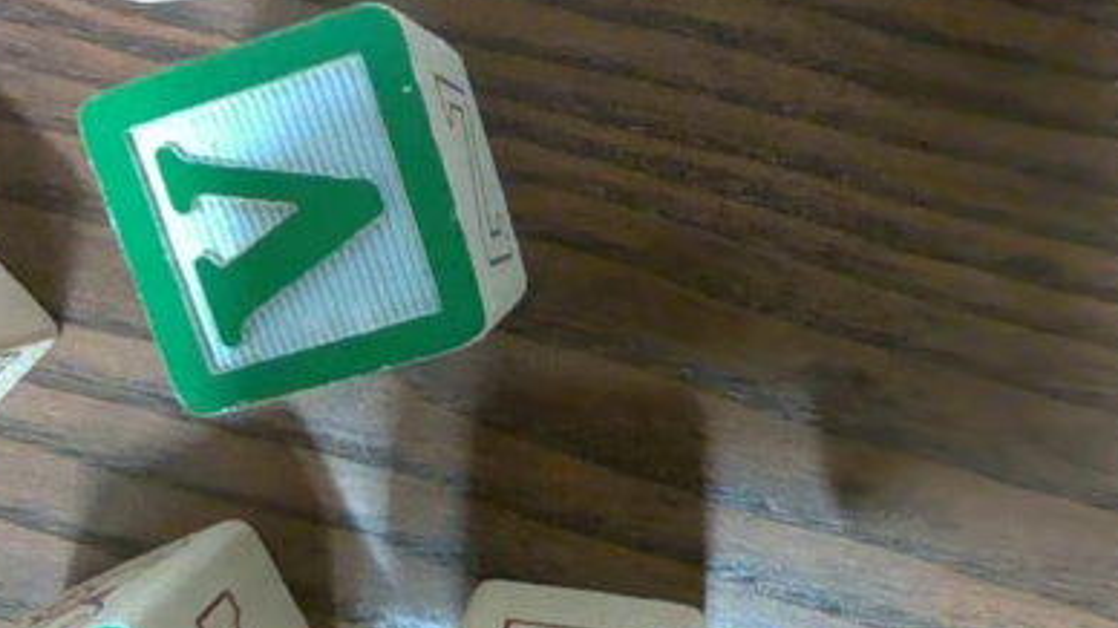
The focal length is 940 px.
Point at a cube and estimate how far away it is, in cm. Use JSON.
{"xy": [289, 154], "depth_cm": 8.0}
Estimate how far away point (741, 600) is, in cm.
11.7
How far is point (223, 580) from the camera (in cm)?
10.9
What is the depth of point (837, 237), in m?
0.108
